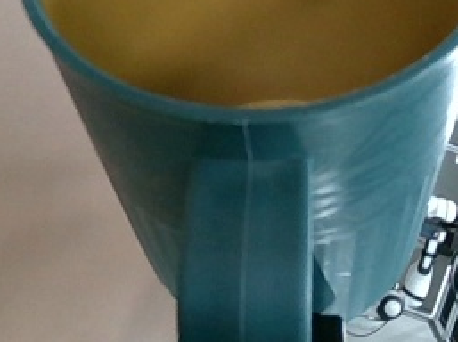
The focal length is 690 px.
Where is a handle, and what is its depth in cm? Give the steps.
Pixel: (246, 259)
Endpoints: (181, 286), (311, 290)
Size in the image = √((311 − 181)² + (290 − 286)²) = 130 px
Actual size ≈ 1.9 cm
Depth = focal length × actual size / size in the image = 690 × 1.9 / 130 = 10.1 cm
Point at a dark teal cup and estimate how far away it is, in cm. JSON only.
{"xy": [262, 59], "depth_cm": 18.6}
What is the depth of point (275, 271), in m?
0.10
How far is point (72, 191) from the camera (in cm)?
78.6
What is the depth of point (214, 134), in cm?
10.1
